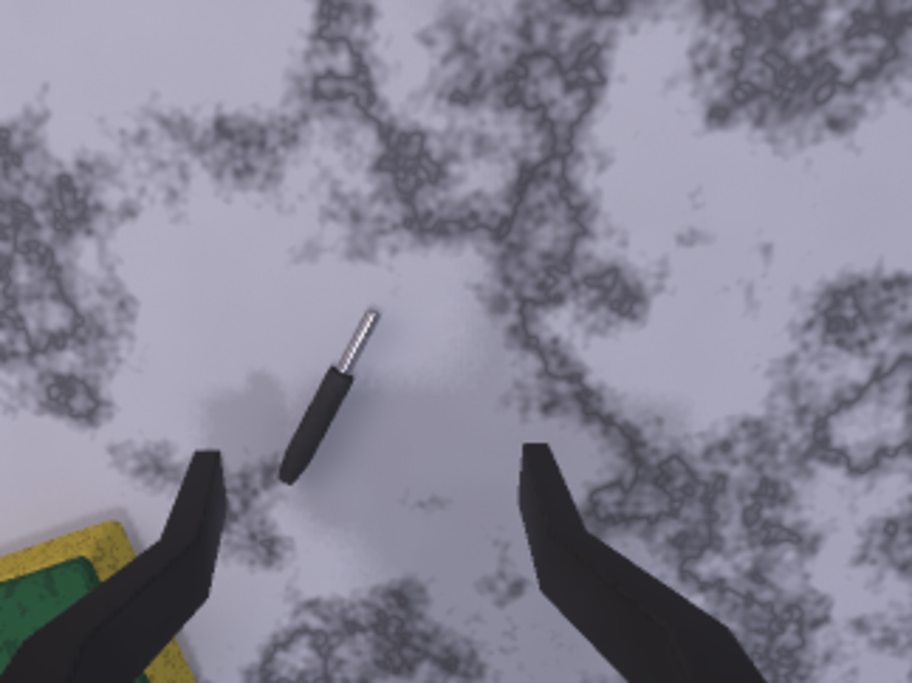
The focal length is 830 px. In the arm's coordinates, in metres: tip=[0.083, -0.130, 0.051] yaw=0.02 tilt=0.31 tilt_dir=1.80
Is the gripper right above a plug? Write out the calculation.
Plug: at (326, 405)
Going straight down, the gripper lands at: (381, 422)
Offset right in the picture ≈ -0.014 m
Offset up in the picture ≈ 0.007 m
Picture right, in the arm's axes = (cos(yaw), sin(yaw)) = (cos(0.02), sin(0.02)) = (1.000, 0.020)
Picture up, in the arm's axes = (-sin(yaw), cos(yaw)) = (-0.020, 1.000)
Move = offset right × picture right + offset up × picture up = -0.014 × (1.000, 0.020) + 0.007 × (-0.020, 1.000) = (-0.014, 0.007) m
New position = tip + move = (0.083, -0.130) + (-0.014, 0.007) = (0.069, -0.123) m
Distance to move = √((-0.014)² + 0.007²) = 0.016 m
Lined up (within 0.02 m)? 0.016 < 0.02, so yes
